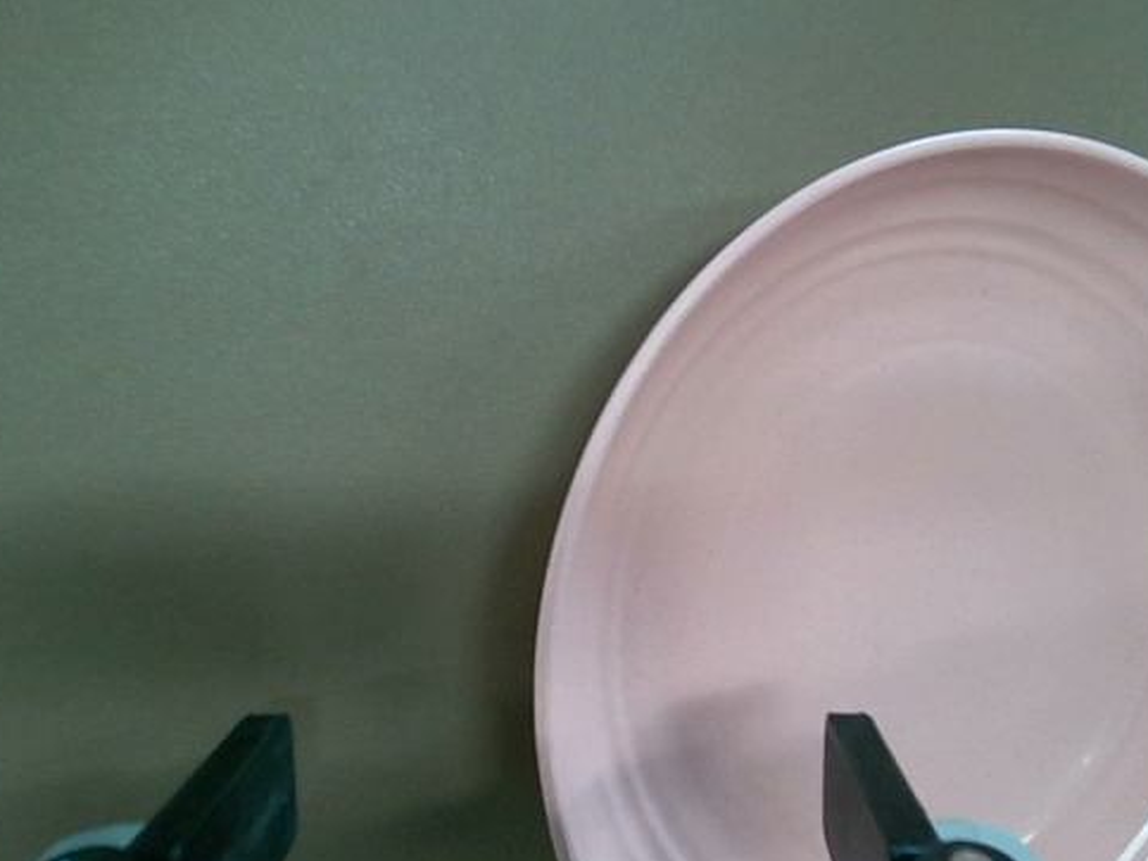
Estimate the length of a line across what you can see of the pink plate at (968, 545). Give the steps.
Actual size ≈ 14.3 cm
Edges: (951, 136), (951, 816)
Size in pixels = 816 - 136 = 680 px
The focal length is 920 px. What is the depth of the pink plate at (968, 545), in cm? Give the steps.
Depth = focal length × actual size / size in pixels = 920 × 14.3 / 680 = 19.3 cm
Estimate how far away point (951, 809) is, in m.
0.199
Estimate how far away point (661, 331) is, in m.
0.152
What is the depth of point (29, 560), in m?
0.147
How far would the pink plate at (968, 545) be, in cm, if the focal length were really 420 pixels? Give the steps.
Depth = focal length × actual size / size in pixels = 420 × 14.3 / 680 = 8.8 cm
